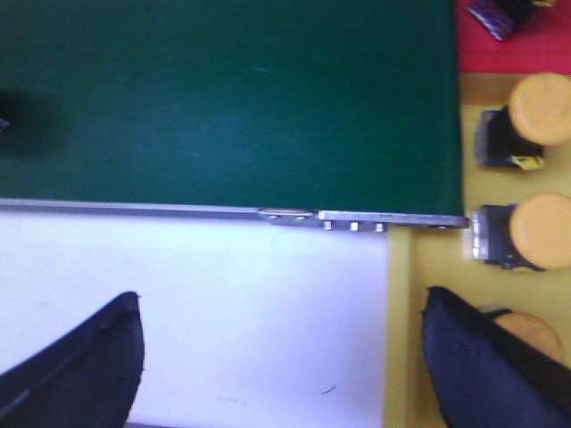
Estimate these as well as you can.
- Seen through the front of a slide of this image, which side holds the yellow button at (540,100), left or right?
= right
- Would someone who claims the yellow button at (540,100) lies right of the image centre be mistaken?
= no
